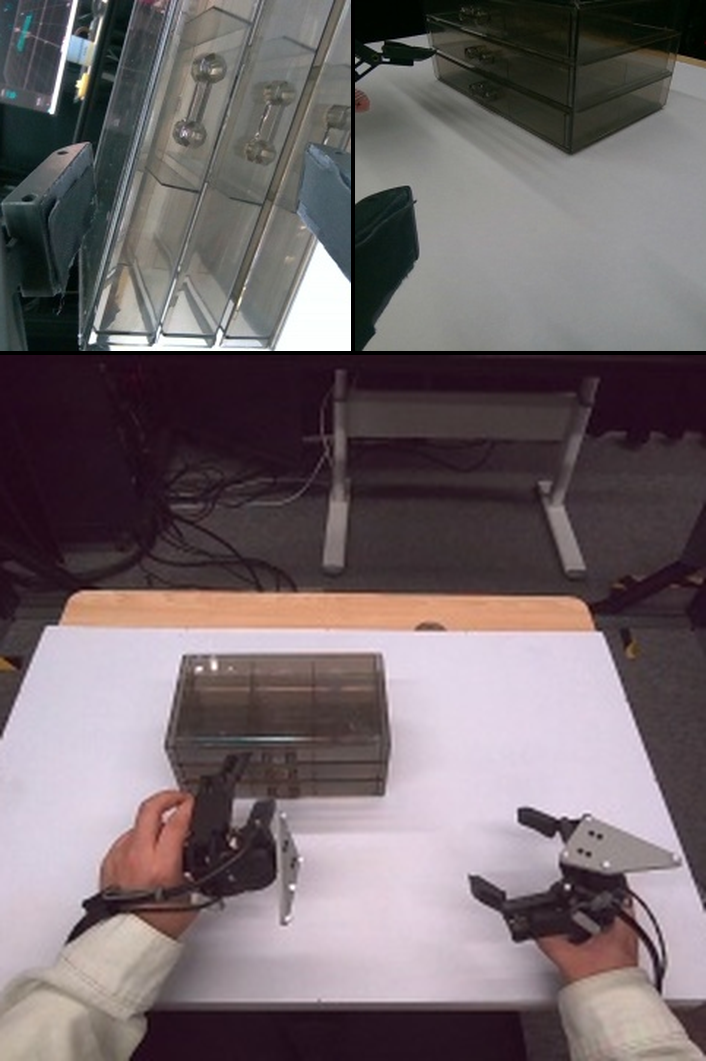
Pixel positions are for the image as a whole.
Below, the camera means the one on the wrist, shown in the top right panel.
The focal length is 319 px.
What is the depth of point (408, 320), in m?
0.14
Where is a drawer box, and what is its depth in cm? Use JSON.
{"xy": [555, 64], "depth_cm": 21.9}
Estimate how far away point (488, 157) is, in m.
0.25
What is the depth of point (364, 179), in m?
0.22
